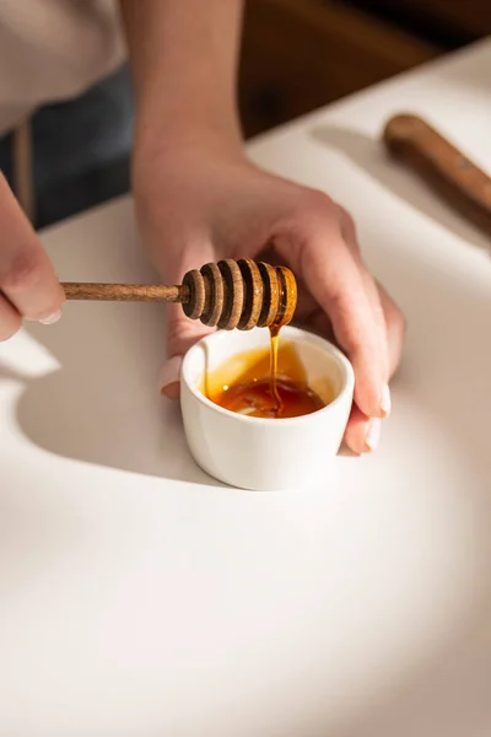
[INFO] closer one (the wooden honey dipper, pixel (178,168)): wooden honey dipper
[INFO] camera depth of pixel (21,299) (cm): 57
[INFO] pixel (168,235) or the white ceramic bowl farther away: pixel (168,235)
